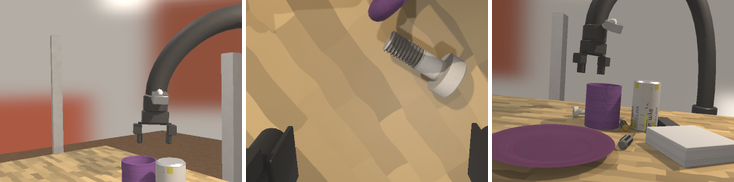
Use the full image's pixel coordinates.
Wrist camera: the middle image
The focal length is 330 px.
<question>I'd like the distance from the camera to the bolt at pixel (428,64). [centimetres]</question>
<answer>22.4</answer>
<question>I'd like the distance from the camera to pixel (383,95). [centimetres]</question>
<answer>25.4</answer>
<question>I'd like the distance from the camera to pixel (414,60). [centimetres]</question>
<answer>22.5</answer>
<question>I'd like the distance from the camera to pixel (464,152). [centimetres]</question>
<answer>27.0</answer>
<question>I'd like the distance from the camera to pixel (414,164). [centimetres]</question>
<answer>27.2</answer>
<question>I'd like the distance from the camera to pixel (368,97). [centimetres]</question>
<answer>25.4</answer>
